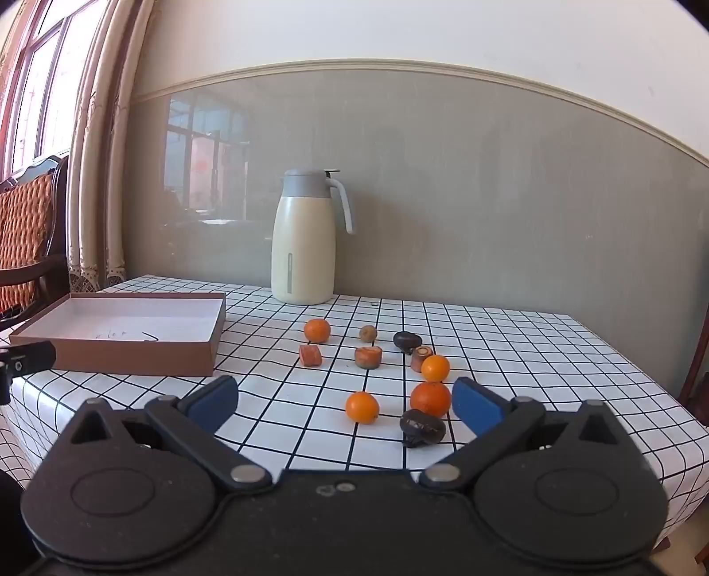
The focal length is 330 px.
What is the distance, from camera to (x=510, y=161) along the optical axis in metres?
0.659

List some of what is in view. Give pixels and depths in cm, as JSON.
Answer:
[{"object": "cream thermos jug", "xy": [304, 247], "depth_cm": 64.3}, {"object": "small greenish fruit", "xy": [367, 332], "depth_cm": 50.9}]

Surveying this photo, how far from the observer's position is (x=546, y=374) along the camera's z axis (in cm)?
42.0

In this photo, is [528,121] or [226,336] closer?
[226,336]

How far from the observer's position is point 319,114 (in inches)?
27.45

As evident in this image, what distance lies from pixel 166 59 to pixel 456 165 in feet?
3.050

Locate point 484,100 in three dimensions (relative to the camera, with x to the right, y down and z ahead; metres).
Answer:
(0.323, -0.477, 0.631)

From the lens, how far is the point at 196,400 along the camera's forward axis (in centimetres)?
9.3

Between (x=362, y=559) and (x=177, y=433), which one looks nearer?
(x=362, y=559)

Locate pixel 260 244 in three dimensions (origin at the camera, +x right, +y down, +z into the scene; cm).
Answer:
(-21.8, -14.2, 79.7)

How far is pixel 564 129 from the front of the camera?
23.98 inches

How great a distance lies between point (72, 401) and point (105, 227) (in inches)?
27.79

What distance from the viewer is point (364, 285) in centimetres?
78.3

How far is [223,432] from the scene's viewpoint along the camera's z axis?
28.3 cm

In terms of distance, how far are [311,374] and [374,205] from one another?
0.462 m

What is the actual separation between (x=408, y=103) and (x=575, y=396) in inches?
26.95

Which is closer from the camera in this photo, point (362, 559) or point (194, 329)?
point (362, 559)

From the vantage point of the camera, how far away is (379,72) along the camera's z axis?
0.649 meters
